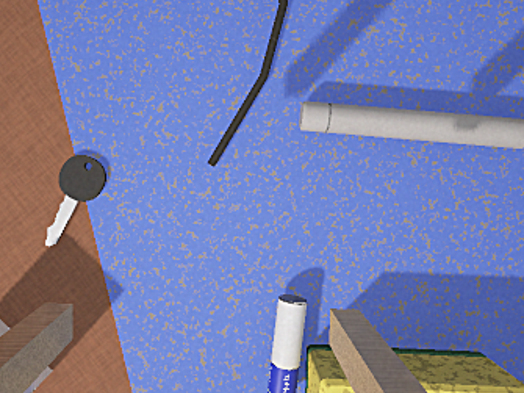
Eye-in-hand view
### To point the jaws dead-on at the spot at pixel (119, 39), how much should they move horizontally and vertically in the gripper frame? No need to be exact.
5 cm left, then 12 cm up

### How long is a straight line from the fingertips to the battery? No need to be exact.
8 cm

### The gripper must shift which way to line up with the marker at (426, 126), left or right?
right

### The key is on the left or the right of the end effector?
left

### Measure the gap from the fingertips to the spot at pixel (498, 307). No need to be exact.
17 cm

